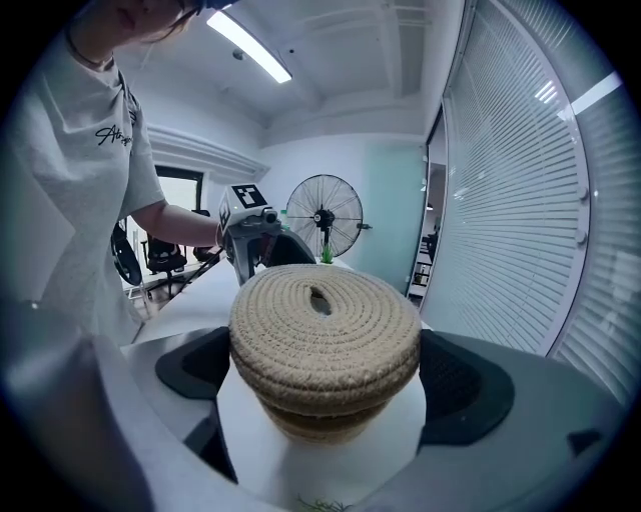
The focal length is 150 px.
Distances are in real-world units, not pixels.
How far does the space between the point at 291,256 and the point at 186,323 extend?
0.834ft

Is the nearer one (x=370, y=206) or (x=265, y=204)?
(x=265, y=204)

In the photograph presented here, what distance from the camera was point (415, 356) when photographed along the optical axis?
0.083 meters

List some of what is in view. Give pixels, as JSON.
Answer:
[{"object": "basket", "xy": [321, 420]}]

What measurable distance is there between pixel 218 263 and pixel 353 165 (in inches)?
87.79

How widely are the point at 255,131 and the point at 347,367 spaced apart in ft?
12.650

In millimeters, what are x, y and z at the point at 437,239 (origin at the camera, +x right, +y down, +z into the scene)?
(1071, -162, 1206)

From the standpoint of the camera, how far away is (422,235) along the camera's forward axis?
185.2 centimetres

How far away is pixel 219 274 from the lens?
47.5 cm

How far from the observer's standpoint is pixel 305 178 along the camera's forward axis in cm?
239.1

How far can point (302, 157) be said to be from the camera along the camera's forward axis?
7.720 ft

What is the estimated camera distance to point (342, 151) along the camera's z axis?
2079mm

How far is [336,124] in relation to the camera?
2044 millimetres

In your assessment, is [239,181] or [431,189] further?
[239,181]

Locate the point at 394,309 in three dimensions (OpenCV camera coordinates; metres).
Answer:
(0.056, 0.041, 0.108)

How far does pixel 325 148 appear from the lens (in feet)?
7.143

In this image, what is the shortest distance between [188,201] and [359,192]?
289.9 centimetres

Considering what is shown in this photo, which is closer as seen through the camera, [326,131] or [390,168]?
[390,168]
